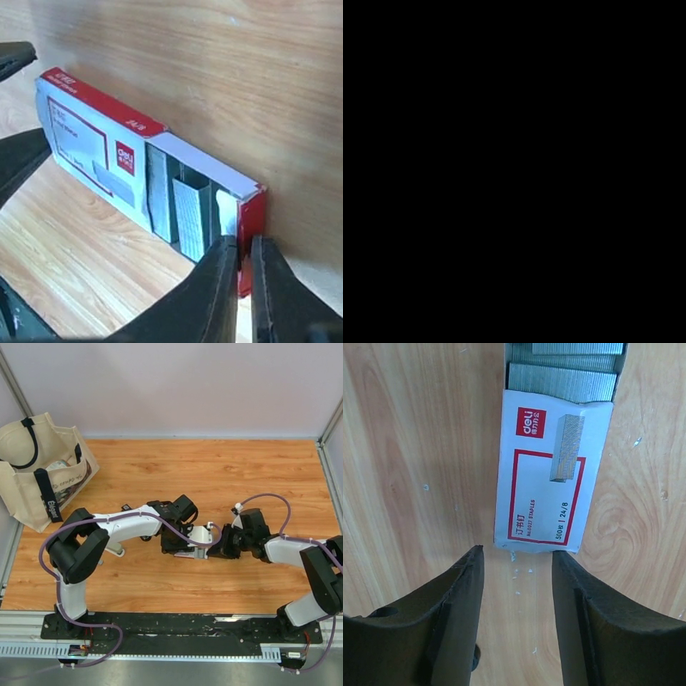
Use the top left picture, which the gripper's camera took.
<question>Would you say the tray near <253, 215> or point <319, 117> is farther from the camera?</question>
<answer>The tray near <253, 215></answer>
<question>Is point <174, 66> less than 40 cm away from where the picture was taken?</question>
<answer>Yes</answer>
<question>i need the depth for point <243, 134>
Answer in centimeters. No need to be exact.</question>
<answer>14 cm</answer>
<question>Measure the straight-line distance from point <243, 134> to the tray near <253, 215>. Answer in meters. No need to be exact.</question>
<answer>0.02 m</answer>
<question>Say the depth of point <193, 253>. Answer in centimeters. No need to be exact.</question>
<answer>17 cm</answer>
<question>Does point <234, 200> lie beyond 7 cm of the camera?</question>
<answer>Yes</answer>
